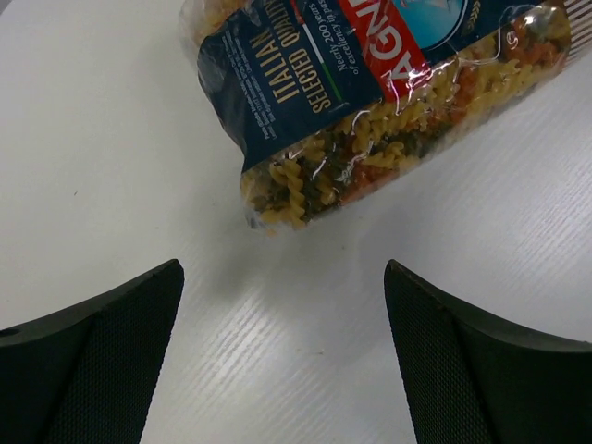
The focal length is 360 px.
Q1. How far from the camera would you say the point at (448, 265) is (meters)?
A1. 0.212 m

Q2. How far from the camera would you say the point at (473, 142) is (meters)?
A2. 0.212 m

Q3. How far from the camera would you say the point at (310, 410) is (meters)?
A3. 0.214 m

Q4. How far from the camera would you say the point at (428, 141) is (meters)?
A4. 0.159 m

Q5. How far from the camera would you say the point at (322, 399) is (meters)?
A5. 0.214 m

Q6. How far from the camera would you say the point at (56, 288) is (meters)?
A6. 0.219 m

